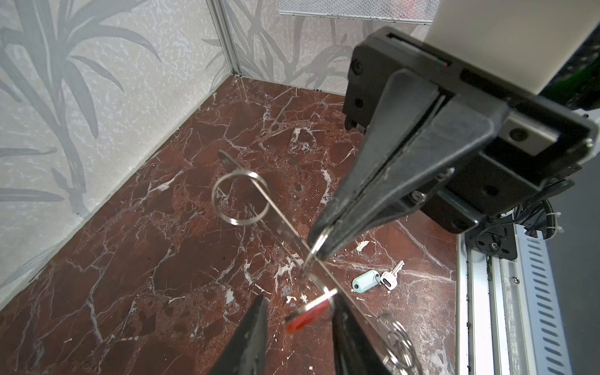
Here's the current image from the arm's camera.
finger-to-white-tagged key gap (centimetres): 30.8
